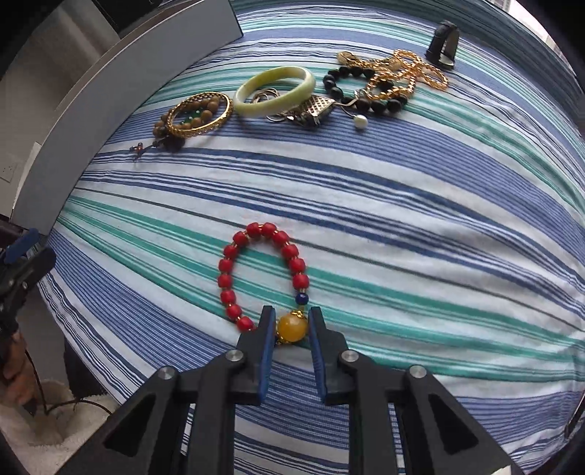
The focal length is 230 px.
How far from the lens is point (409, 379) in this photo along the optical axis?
0.057 metres

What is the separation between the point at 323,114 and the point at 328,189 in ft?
0.204

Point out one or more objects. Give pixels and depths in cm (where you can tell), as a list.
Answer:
- striped bedspread [402, 219]: 12.2 cm
- red bead bracelet [263, 234]
- pearl [360, 121]: 13.9 cm
- black bead bracelet [365, 102]

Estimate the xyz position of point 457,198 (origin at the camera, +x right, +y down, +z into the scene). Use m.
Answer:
(0.112, -0.035, 0.117)

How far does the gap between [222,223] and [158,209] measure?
6.9 cm

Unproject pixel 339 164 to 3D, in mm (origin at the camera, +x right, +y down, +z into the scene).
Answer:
(33, -57, 139)

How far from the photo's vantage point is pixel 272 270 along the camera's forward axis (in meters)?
0.130

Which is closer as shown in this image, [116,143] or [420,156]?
[420,156]

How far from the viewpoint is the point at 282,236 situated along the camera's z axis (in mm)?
130

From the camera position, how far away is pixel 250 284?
0.130 m

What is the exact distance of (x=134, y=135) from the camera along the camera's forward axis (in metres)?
0.208

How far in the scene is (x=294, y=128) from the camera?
155mm

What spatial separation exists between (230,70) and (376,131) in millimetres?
200

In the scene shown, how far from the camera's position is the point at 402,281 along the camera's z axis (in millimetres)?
114

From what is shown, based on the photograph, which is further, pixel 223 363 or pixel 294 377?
pixel 294 377

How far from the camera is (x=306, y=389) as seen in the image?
0.108 metres

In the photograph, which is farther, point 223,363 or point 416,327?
point 416,327

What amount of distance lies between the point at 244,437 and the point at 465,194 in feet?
0.717
